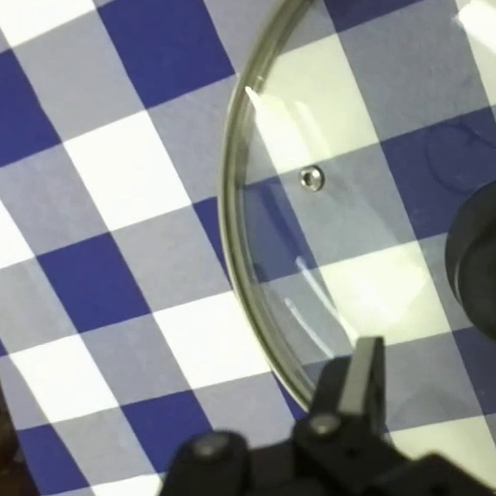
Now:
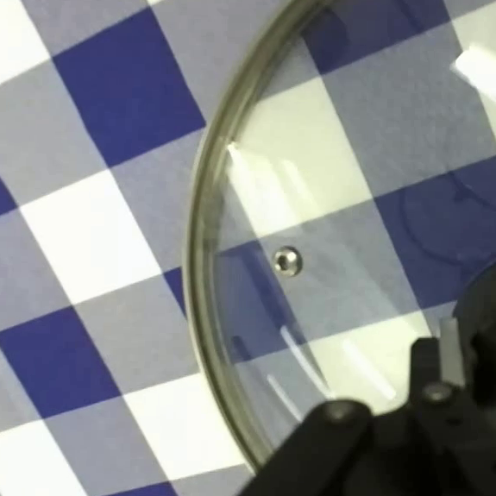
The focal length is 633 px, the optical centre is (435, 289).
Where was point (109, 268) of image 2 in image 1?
[144, 199]
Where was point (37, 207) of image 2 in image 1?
[79, 143]
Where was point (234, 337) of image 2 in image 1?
[254, 264]
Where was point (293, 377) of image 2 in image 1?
[306, 297]
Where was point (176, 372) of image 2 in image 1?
[203, 291]
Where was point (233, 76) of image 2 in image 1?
[261, 31]
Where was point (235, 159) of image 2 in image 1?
[258, 107]
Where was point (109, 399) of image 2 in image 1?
[140, 316]
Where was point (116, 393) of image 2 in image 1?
[147, 311]
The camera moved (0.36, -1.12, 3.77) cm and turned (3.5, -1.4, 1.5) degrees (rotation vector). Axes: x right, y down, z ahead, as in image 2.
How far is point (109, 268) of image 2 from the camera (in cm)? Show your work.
In image 1: (144, 199)
Lens distortion: small
Corrected for the turn = (144, 199) rotated by (-3.5, 1.4, -1.5) degrees = (163, 246)
Disparity in x = 163 - 109 = 54 px
Pixels from centre = 163 - 435 = -272 px
Depth = (focal length * move right - pixels from centre * move ahead) / disparity = (633 * 0.36 - (-272) * 3.77) / 54 = (227.88 - (-1025.44)) / 54 = 1253.32 / 54 = 23.2 cm
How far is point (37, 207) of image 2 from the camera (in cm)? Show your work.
In image 1: (79, 143)
Lens distortion: small
Corrected for the turn = (79, 143) rotated by (-3.5, 1.4, -1.5) degrees = (100, 194)
Disparity in x = 100 - 37 = 63 px
Pixels from centre = 100 - 435 = -335 px
Depth = (focal length * move right - pixels from centre * move ahead) / disparity = (633 * 0.36 - (-335) * 3.77) / 63 = (227.88 - (-1262.95)) / 63 = 1490.83 / 63 = 23.7 cm
